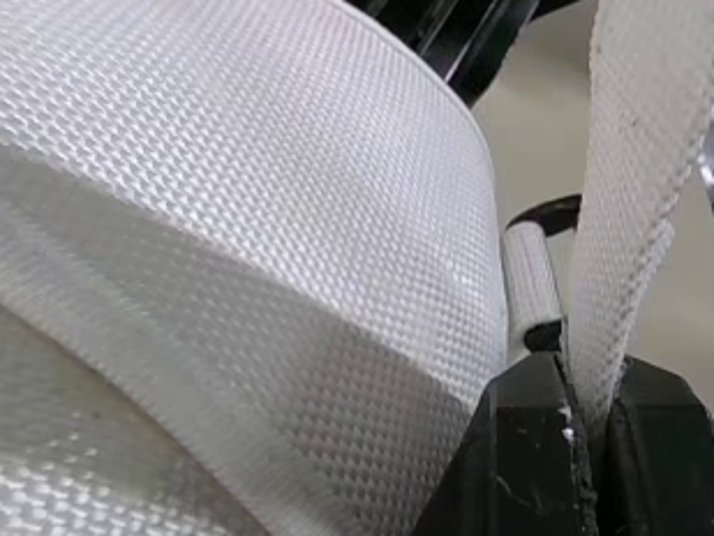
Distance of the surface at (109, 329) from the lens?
~3.1 inches
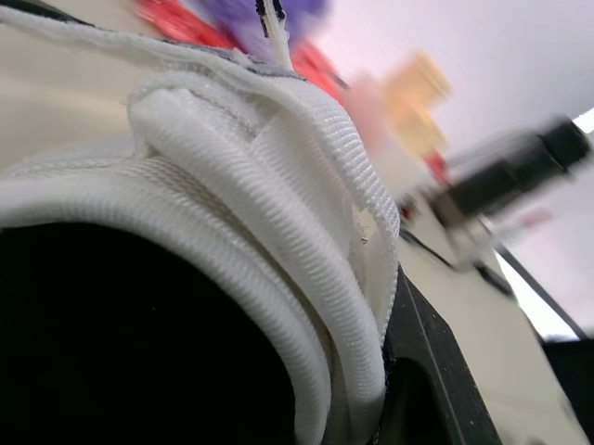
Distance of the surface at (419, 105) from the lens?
~15.2 inches
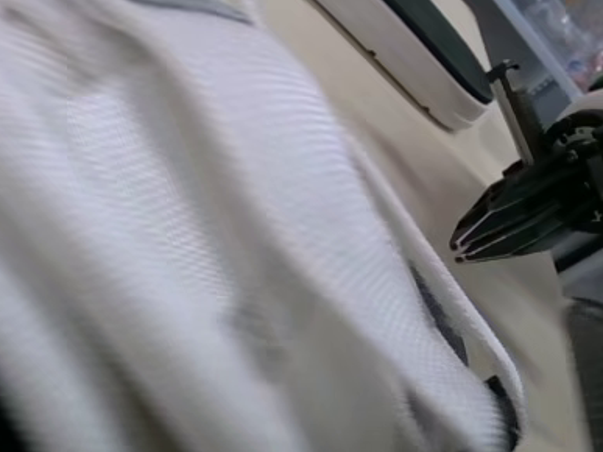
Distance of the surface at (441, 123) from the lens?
~14.8 inches
